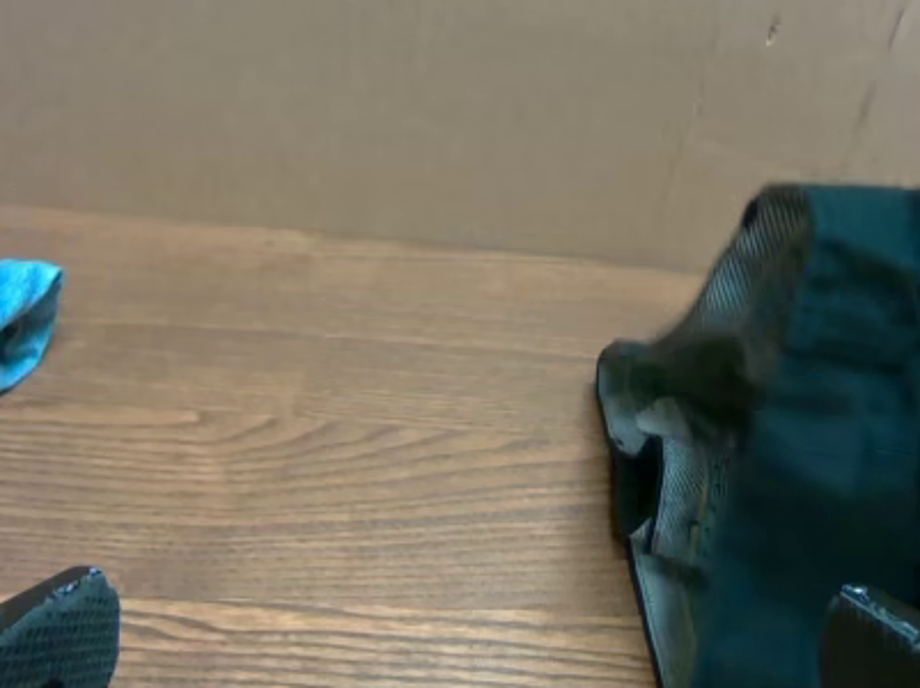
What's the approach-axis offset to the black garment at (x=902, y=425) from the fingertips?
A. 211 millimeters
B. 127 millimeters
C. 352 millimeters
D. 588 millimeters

B.

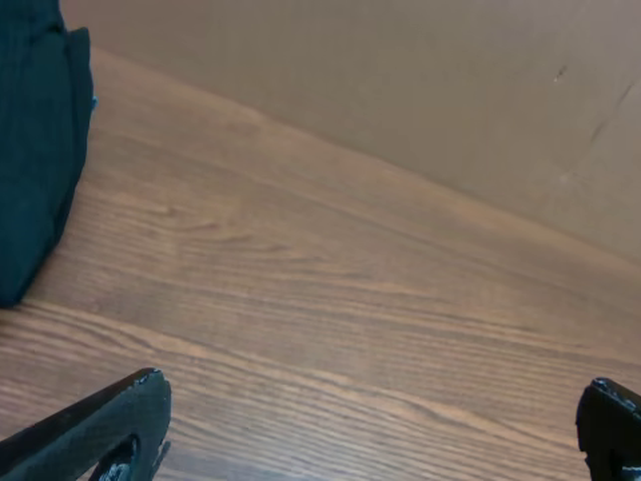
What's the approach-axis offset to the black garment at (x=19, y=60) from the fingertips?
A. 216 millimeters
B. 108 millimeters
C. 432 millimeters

A.

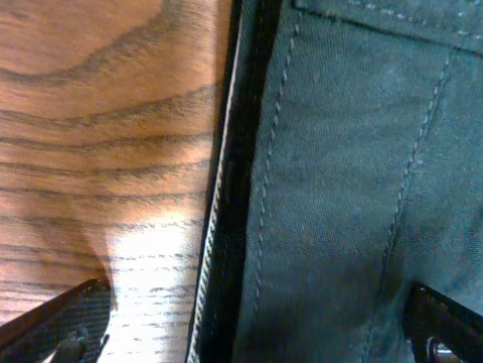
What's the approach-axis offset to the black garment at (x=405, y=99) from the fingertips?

21 millimeters

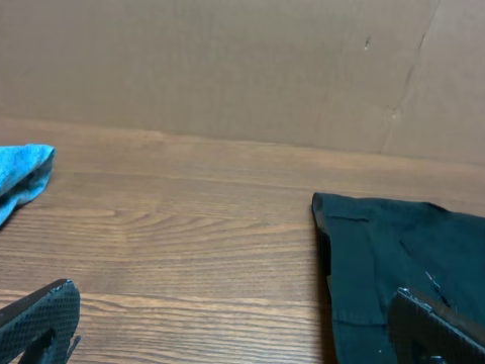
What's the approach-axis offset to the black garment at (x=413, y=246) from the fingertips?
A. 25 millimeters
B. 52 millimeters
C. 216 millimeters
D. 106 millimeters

C.

